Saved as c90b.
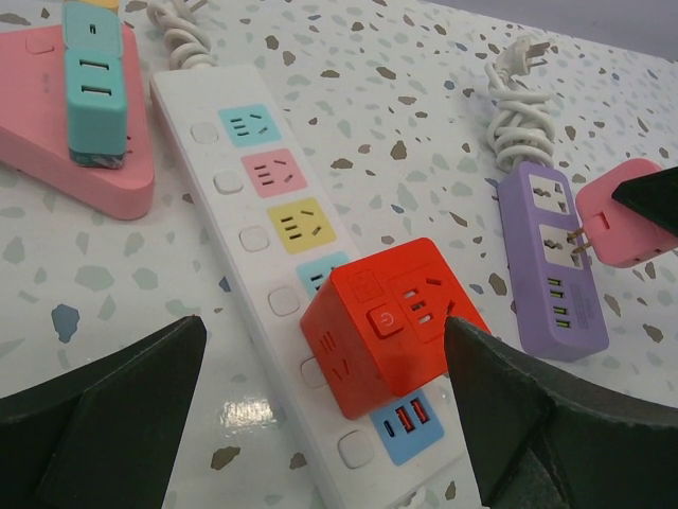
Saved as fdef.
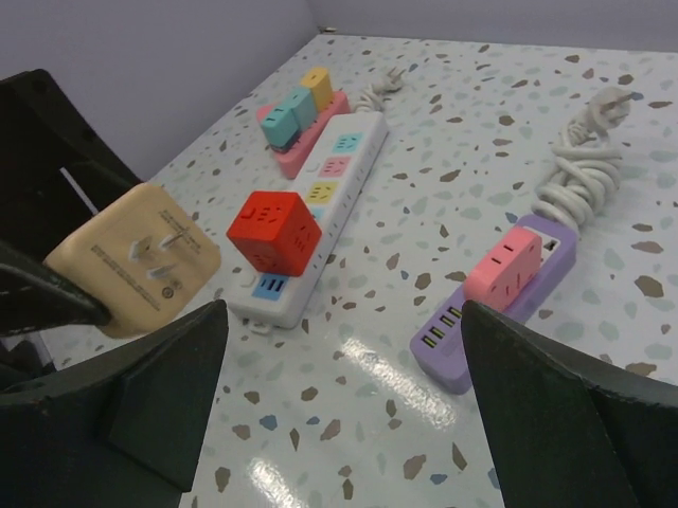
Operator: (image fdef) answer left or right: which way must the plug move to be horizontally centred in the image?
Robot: right
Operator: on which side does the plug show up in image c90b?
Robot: right
